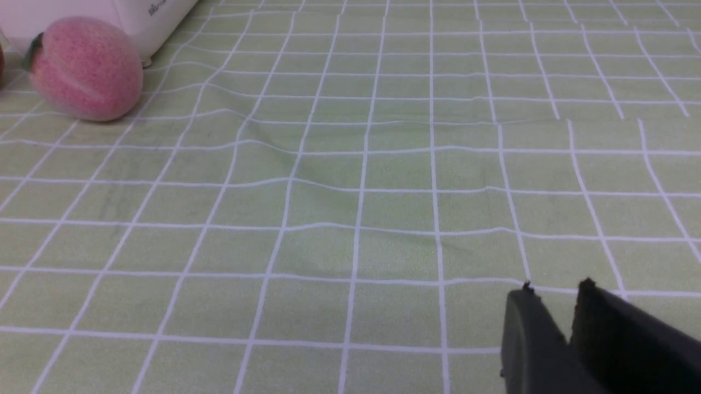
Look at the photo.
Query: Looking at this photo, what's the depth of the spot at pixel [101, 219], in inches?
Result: 12.7 in
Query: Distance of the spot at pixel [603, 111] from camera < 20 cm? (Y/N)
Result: N
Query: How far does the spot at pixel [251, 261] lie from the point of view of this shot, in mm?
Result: 290 mm
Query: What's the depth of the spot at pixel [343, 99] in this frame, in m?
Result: 0.415 m
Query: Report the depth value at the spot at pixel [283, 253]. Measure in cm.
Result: 29.3 cm
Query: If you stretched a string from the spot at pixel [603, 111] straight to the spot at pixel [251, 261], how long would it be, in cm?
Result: 28.7 cm
